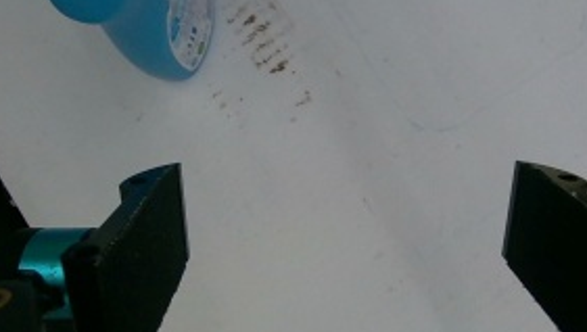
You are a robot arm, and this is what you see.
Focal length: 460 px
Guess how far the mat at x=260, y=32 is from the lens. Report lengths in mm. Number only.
366
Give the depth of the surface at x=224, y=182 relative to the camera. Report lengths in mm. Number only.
362
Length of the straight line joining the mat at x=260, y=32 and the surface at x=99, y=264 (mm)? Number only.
324
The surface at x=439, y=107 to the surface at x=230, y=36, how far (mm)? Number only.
177
